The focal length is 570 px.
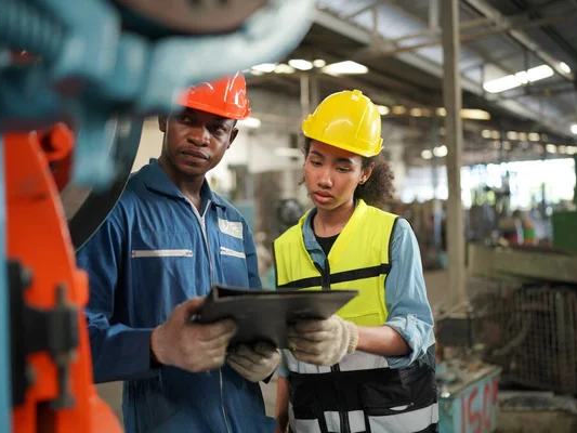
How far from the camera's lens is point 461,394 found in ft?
11.1

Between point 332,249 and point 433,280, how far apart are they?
9.33 m

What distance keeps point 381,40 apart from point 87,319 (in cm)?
857

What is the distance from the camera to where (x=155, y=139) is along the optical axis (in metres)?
7.91

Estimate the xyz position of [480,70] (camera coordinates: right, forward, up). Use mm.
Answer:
(4089, 12296, 3109)

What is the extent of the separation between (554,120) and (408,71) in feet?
24.0

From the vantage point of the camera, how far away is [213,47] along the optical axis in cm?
52

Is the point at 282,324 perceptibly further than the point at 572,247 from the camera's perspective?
No

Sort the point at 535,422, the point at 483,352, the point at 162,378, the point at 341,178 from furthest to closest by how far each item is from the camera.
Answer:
the point at 483,352
the point at 535,422
the point at 341,178
the point at 162,378

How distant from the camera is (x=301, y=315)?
1169mm

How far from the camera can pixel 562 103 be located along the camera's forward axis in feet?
51.4

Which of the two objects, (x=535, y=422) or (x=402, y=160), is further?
(x=402, y=160)

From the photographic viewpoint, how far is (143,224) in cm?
142

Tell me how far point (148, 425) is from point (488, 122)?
1683 cm

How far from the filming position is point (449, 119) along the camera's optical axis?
239 inches

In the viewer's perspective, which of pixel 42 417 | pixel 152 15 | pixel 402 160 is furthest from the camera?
pixel 402 160

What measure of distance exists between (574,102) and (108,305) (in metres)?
16.7

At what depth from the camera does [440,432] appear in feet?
10.7

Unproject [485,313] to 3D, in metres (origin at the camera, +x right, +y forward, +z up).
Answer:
(1.69, 4.94, -0.83)

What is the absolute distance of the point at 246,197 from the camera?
8.69 meters

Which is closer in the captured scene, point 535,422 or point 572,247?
point 535,422

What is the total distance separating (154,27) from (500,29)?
911 cm

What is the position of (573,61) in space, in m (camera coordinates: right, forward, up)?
(5.69, 11.55, 3.10)
